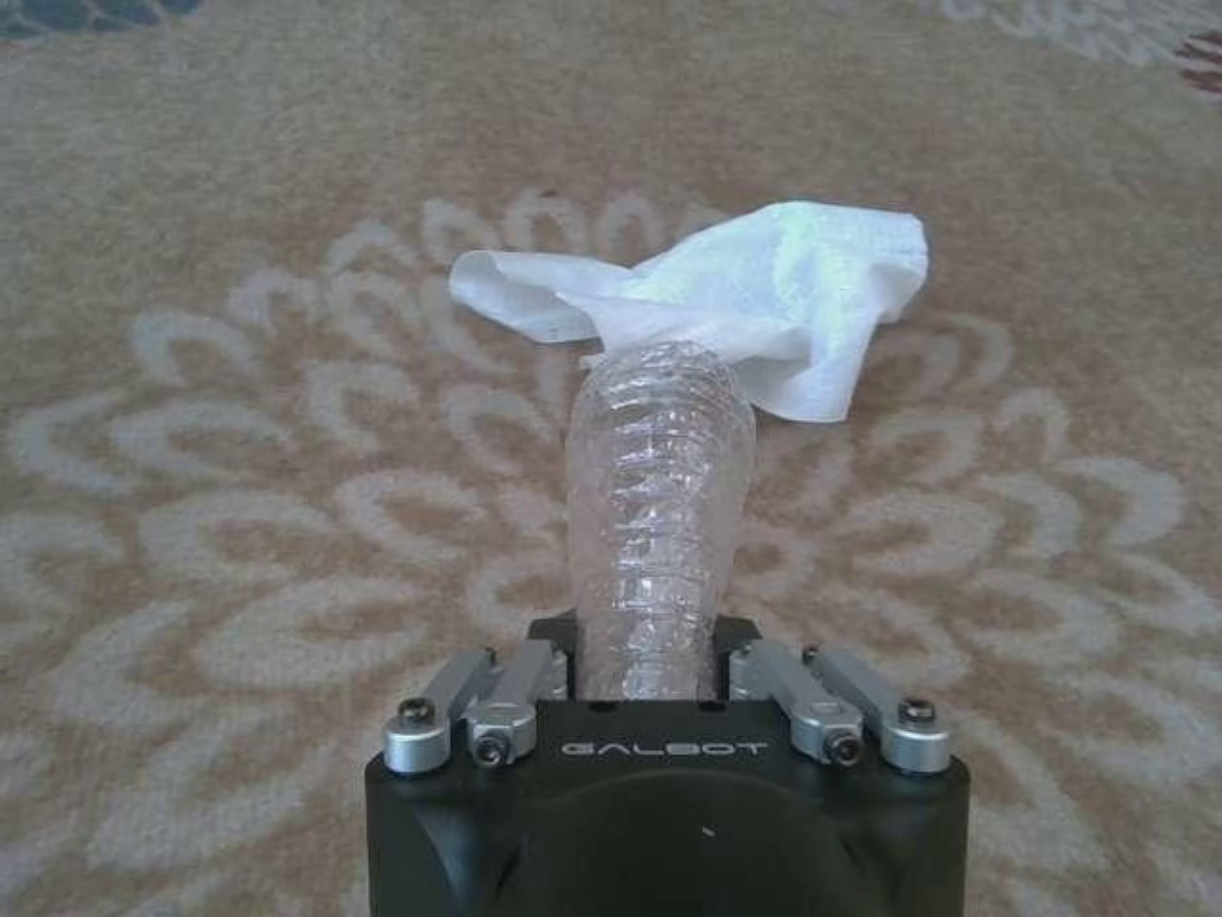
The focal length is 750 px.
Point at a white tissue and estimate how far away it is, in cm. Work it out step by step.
Pixel: (783, 287)
Edge pixels: (454, 267), (887, 321)
Apparent size = √((887 − 454)² + (321 − 267)²) = 436 px
Real size ≈ 17.1 cm
Depth = focal length × real size / apparent size = 750 × 17.1 / 436 = 29.4 cm
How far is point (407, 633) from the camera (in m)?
0.235
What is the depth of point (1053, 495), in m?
0.299
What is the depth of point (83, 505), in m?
0.248
